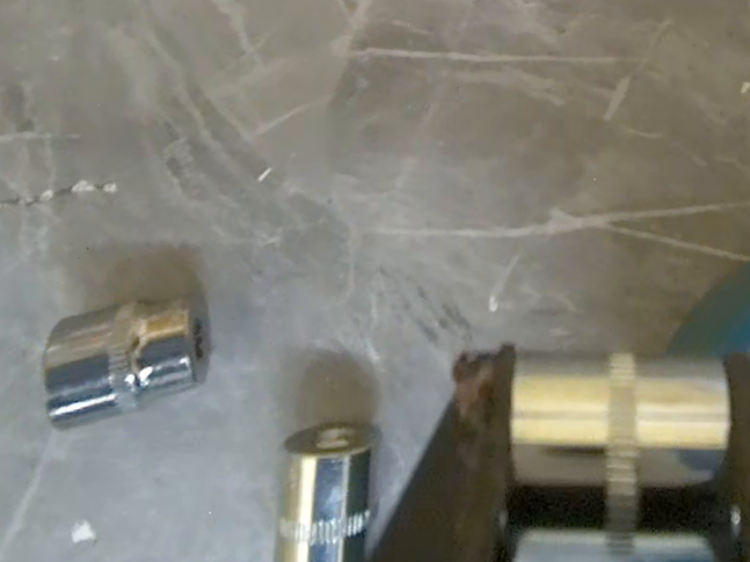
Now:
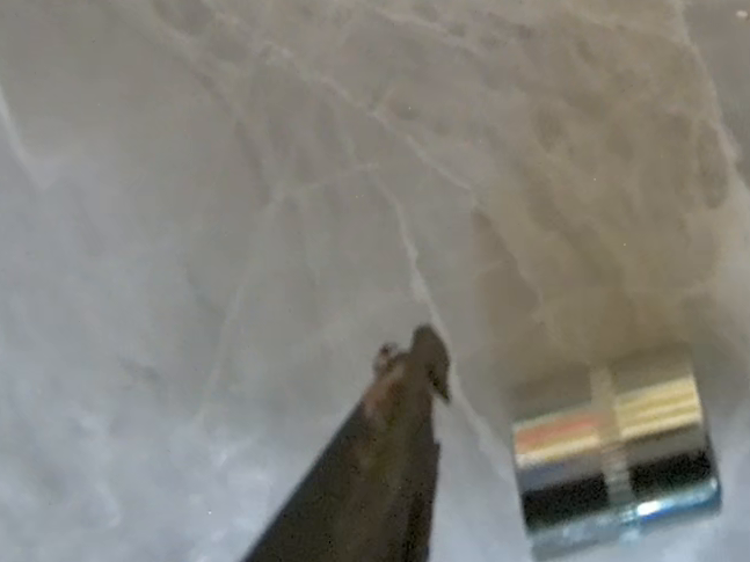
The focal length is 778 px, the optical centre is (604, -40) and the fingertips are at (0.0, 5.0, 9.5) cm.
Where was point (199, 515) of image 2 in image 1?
[25, 57]
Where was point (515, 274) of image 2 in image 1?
out of view
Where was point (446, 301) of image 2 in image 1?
out of view
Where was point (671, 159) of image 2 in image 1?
out of view
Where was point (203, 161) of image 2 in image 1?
out of view
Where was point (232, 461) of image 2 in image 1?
[45, 24]
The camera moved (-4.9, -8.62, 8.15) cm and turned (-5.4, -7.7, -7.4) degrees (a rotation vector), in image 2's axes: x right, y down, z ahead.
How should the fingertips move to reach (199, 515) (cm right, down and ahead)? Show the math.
In image 1: (25, 57)
Lens distortion: small
Corrected for the turn = (25, 57) rotated by (5.4, 7.7, 7.4) degrees = (172, -84)
Parallax in y = -84 - 515 = -599 px
Pixels from centre = -84 - (-40) = -44 px
Depth = (focal length * move down - pixels from centre * move ahead) / parallax = (778 * (-8.62) - (-44) * 8.15) / (-599) = (-6706.36 - (-358.6)) / (-599) = -6347.76 / (-599) = 10.6 cm
Right of the camera ~ -5.5 cm
Down from the camera ~ 7.1 cm
Offset = (right, down, depth) - fingertips = (-5.5, 7.1, 10.6) - (0.0, 5.0, 9.5) = (-5.5, 2.1, 1.1) cm
Between the fingers? no
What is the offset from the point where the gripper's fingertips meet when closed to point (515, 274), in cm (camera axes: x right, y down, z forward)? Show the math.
In image 1: out of view, so can't triangulate
Depth by eye ~ 11.6 cm
Right of the camera ~ -1.3 cm
Down from the camera ~ 4.4 cm
Offset = (right, down, depth) - fingertips = (-1.3, 4.4, 11.6) - (0.0, 5.0, 9.5) = (-1.3, -0.6, 2.1) cm
Between the fingers? no
